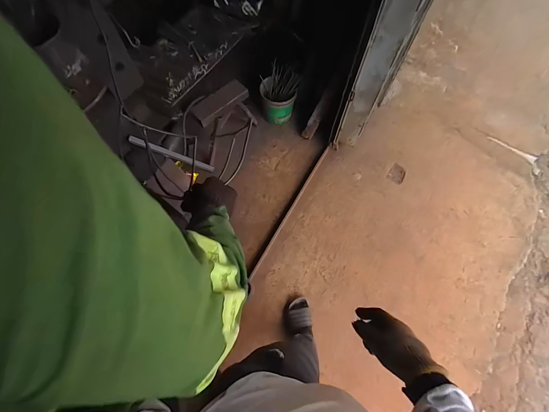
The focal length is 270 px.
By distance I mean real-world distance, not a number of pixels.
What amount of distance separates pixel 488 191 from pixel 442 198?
1.011 ft

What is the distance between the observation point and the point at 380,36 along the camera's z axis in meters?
0.918

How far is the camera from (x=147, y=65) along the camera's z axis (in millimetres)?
1123

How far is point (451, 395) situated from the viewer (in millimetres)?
358

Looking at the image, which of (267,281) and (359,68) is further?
(267,281)

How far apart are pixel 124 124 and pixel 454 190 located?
1.672 m

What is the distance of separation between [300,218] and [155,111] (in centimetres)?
81.4

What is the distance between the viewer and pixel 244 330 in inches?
44.80

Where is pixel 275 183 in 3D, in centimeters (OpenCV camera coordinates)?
(0.3, -12.0, 142.3)

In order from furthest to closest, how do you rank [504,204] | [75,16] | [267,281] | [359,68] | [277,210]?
[504,204] > [277,210] > [267,281] > [359,68] > [75,16]

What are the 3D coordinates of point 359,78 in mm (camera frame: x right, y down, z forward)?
(337, -504, 1058)

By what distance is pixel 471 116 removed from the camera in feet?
5.260

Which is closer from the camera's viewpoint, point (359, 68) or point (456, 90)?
point (359, 68)

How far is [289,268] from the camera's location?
128.4 cm

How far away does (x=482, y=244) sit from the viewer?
4.814ft

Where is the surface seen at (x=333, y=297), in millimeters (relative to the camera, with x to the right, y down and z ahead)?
(284, 443, 1298)

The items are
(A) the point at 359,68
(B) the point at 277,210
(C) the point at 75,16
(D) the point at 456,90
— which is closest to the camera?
(C) the point at 75,16

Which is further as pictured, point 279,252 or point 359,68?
point 279,252

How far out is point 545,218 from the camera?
1.565 meters

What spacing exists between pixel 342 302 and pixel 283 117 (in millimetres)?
1029

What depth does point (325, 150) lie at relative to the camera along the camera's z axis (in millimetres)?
1476

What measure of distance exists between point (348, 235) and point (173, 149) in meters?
1.017

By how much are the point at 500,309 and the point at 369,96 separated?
128.4 centimetres
